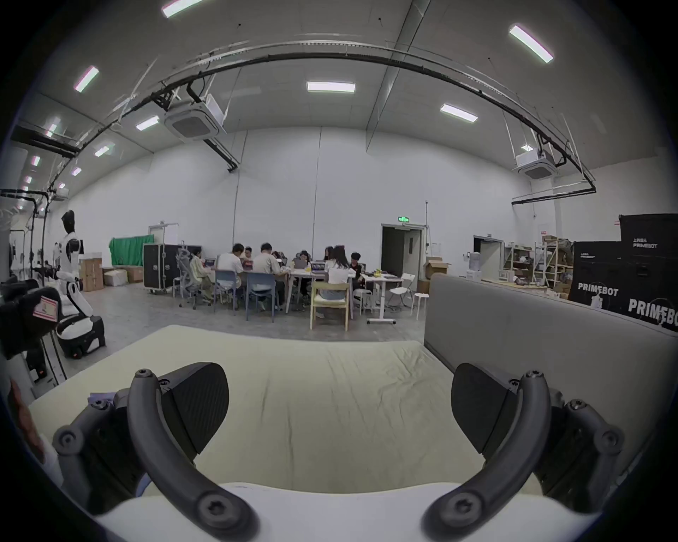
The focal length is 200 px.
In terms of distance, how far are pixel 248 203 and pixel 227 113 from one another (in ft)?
10.256

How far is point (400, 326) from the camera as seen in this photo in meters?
3.126

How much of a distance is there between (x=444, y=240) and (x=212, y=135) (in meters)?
7.227

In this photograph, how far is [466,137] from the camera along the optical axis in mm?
5110

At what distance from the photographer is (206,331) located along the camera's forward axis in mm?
1283

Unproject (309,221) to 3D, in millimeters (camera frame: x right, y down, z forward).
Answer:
(-902, -1508, 5936)

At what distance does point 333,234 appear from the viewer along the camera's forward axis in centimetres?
603.1

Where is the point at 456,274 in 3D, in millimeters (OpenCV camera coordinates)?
(4294, 107, 6524)

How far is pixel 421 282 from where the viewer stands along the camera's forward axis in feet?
19.620

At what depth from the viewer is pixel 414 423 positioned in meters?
0.576

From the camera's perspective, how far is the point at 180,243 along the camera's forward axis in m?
5.606

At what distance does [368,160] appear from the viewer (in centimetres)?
590.3

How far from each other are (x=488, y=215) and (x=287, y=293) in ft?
26.212

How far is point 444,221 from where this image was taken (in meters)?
6.303

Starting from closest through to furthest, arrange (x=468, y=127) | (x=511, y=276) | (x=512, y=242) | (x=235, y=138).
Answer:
1. (x=511, y=276)
2. (x=468, y=127)
3. (x=235, y=138)
4. (x=512, y=242)

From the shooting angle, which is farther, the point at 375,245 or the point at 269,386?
the point at 375,245

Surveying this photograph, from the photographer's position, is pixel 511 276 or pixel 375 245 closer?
pixel 511 276

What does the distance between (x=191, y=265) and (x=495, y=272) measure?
10329 mm

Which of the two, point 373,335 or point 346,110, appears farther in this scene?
point 346,110

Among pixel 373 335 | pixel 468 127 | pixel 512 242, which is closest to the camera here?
pixel 373 335

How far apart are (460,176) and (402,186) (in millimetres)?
2641

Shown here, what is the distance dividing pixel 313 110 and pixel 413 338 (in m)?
6.437

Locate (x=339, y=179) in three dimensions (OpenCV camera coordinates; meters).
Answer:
(0.009, -2.891, 5.893)
